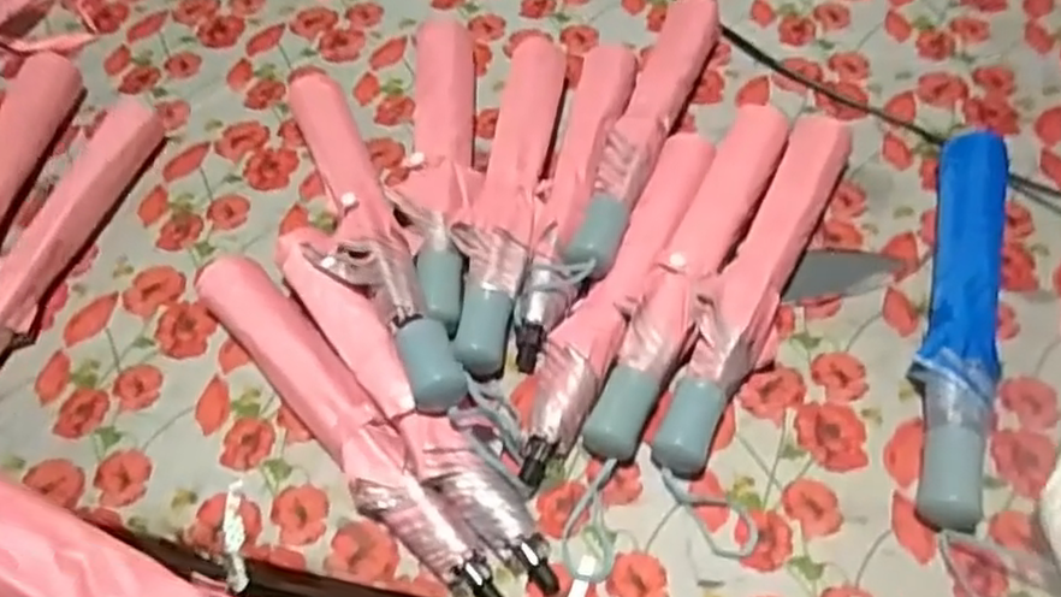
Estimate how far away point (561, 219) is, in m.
0.667
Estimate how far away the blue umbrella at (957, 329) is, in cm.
61.0
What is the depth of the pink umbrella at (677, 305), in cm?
64.2
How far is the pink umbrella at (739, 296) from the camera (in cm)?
63.3
